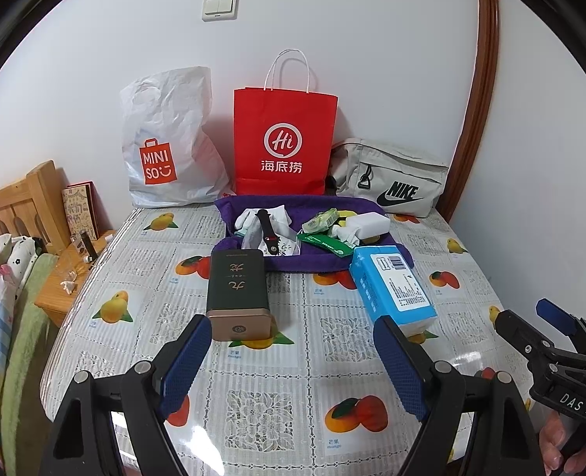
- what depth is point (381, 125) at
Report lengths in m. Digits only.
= 0.61
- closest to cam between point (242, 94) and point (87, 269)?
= point (242, 94)
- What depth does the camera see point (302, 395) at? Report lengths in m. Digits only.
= 0.25
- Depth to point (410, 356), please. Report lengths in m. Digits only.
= 0.08
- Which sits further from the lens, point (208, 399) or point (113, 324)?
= point (113, 324)
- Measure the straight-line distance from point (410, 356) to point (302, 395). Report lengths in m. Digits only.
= 0.23
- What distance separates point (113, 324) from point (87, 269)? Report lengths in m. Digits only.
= 0.46
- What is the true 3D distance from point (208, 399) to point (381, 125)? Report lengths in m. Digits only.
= 0.75
